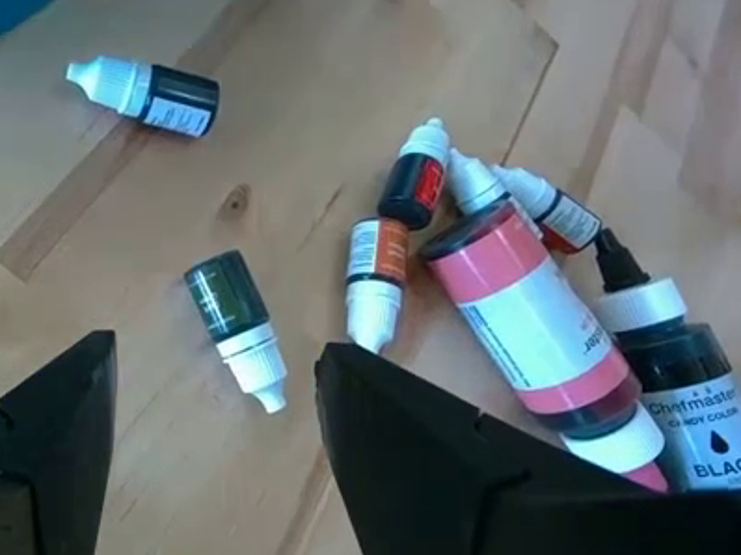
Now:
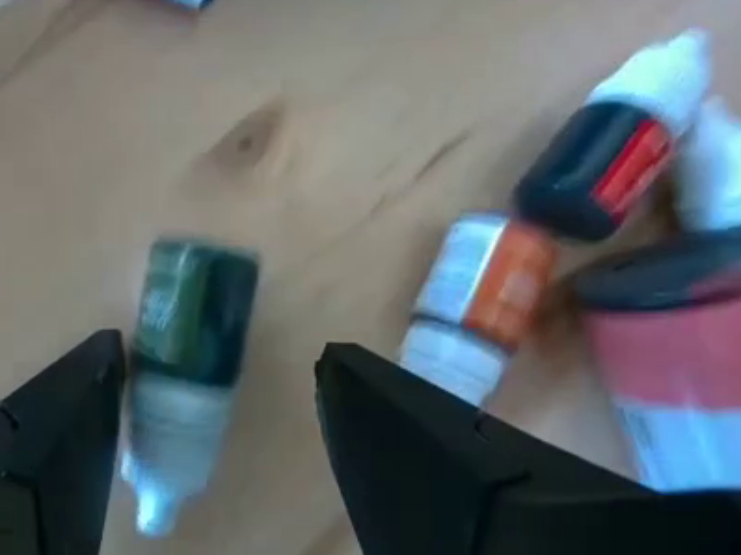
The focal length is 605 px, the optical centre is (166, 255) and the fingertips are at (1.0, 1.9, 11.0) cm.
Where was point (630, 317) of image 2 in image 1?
[450, 255]
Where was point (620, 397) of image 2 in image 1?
[459, 299]
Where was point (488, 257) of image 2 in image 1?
[376, 239]
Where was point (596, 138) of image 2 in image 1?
[409, 171]
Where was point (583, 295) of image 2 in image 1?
[427, 255]
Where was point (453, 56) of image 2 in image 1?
[327, 145]
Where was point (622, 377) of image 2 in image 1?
[456, 288]
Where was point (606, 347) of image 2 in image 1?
[443, 275]
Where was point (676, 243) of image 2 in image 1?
[461, 221]
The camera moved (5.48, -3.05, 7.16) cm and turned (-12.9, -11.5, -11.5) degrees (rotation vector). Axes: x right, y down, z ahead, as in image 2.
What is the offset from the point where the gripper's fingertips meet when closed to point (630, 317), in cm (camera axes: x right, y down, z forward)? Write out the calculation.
Same point in image 1: (450, 255)
Lens distortion: small
Without the rotation = (450, 255) rotated by (12.9, 11.5, 11.5) degrees = (630, 187)
Disparity in y = 187 - 317 = -130 px
Pixels from centre = 187 - 255 = -68 px
Depth = (focal length * move down - pixels from centre * move ahead) / disparity = (605 * (-3.05) - (-68) * 7.16) / (-130) = (-1845.25 - (-486.88)) / (-130) = -1358.37 / (-130) = 10.4 cm
Right of the camera = (x - centre x) * depth / focal length = (630 - 166) * 10.4 / 605 = 8.0 cm
Down from the camera = (y - centre y) * depth / focal length = (317 - 255) * 10.4 / 605 = 1.1 cm
From the fingertips = (right, down, depth) - fingertips = (8.0, 1.1, 10.4) - (1.0, 1.9, 11.0) = (7.0, -0.8, -0.6) cm
Between the fingers? no
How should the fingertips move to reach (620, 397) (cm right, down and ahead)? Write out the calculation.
Same point in image 1: (459, 299)
Lens distortion: small
Without the rotation = (459, 299) rotated by (12.9, 11.5, 11.5) degrees = (623, 238)
Disparity in y = 238 - 397 = -159 px
Pixels from centre = 238 - 255 = -17 px
Depth = (focal length * move down - pixels from centre * move ahead) / disparity = (605 * (-3.05) - (-17) * 7.16) / (-159) = (-1845.25 - (-121.72)) / (-159) = -1723.53 / (-159) = 10.8 cm
Right of the camera = (x - centre x) * depth / focal length = (620 - 166) * 10.8 / 605 = 8.1 cm
Down from the camera = (y - centre y) * depth / focal length = (397 - 255) * 10.8 / 605 = 2.5 cm
From the fingertips = (right, down, depth) - fingertips = (8.1, 2.5, 10.8) - (1.0, 1.9, 11.0) = (7.1, 0.6, -0.2) cm
Between the fingers? no
